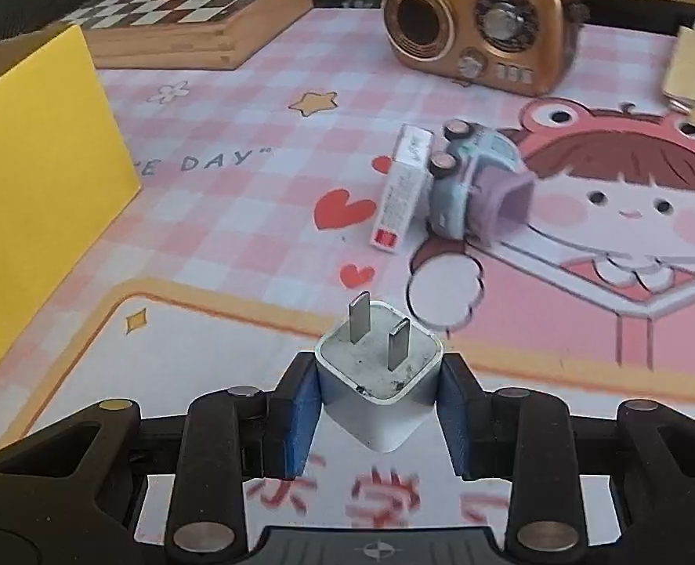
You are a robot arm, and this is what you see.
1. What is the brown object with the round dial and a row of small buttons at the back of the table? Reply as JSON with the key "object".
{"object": "retro radio"}
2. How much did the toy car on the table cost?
Can't tell from the photo
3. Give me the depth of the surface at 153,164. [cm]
38.1
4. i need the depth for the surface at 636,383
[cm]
21.2
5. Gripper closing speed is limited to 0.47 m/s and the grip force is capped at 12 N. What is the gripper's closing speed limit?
The gripper's closing speed is limited to 0.47 m/s.
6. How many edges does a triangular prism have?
Nine edges
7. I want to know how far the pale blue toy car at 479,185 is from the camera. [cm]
25.9
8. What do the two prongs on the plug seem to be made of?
Metal
